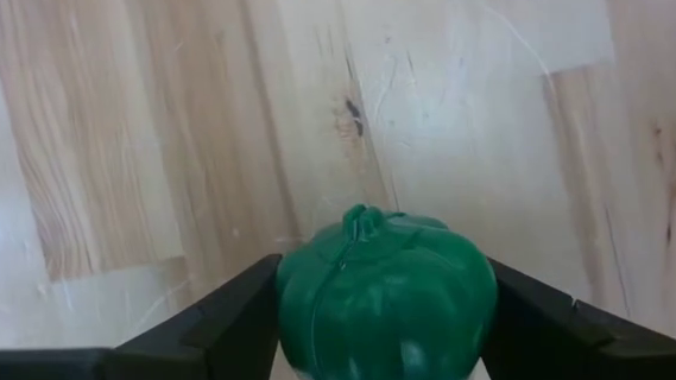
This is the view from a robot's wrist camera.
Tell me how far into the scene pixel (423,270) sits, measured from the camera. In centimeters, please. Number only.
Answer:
7.3
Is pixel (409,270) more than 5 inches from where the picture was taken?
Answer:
No
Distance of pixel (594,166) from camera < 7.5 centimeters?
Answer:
No
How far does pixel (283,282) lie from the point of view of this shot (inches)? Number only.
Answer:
3.3
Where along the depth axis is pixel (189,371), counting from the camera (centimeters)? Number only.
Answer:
5.4
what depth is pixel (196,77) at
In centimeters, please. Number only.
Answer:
10.9
